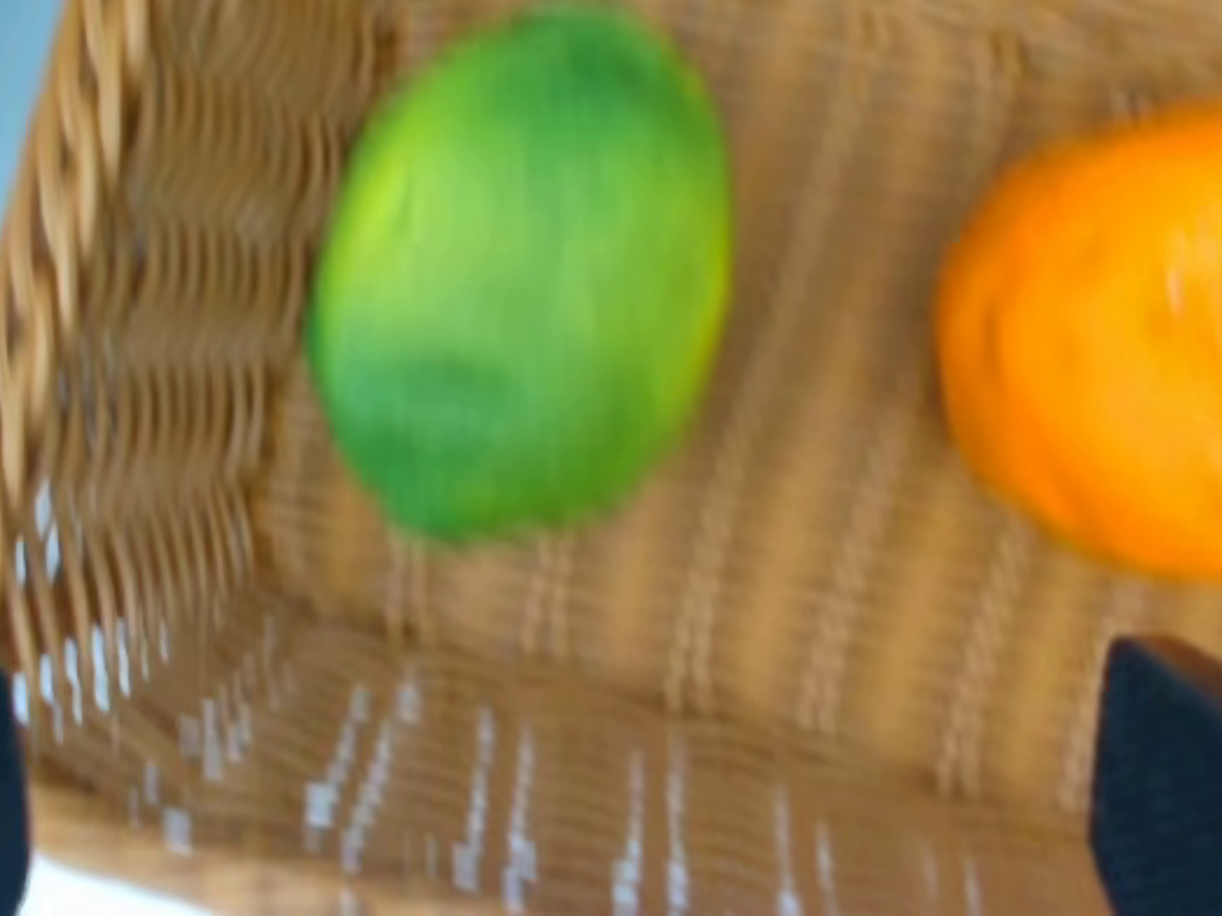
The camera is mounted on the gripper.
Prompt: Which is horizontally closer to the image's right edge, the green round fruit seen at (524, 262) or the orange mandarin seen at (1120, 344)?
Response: the orange mandarin

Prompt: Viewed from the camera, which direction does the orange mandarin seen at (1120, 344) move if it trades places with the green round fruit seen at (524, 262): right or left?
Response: left

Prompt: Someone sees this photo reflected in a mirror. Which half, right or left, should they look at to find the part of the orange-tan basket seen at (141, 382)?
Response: right

